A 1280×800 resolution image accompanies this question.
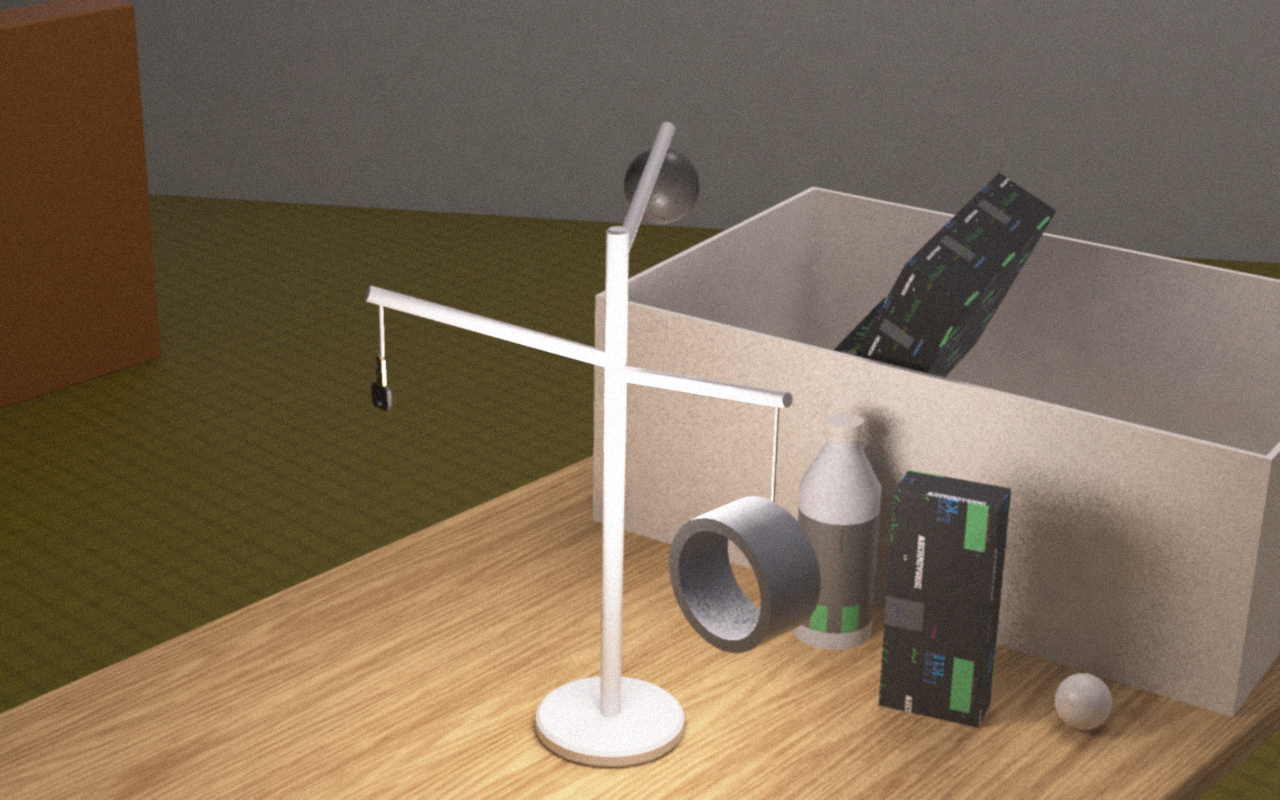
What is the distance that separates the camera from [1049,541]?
1.65 m

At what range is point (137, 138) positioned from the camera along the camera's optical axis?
3713mm

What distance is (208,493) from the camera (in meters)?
3.36

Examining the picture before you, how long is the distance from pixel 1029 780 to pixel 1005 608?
20.1 centimetres

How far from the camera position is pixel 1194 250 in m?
4.54

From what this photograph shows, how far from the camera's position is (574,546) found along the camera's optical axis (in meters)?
1.86

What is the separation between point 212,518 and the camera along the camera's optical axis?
10.748 ft

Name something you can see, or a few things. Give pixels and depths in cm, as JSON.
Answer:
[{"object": "ball", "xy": [1083, 701], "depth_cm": 156.5}]

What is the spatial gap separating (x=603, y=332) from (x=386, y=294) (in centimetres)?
45.5

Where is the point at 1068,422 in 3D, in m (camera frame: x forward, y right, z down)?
(1.606, 0.332, 0.017)

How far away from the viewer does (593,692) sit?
1599 mm

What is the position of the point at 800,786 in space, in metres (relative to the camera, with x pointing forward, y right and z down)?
(1.510, 0.117, 0.282)

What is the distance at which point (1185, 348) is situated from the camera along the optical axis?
1.96 metres

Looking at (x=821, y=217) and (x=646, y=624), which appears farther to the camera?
(x=821, y=217)

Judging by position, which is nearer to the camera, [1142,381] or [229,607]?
[1142,381]

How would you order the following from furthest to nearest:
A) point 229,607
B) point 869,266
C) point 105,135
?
point 105,135 → point 229,607 → point 869,266

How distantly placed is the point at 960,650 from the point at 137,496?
6.774 feet

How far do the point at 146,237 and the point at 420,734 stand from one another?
2406mm
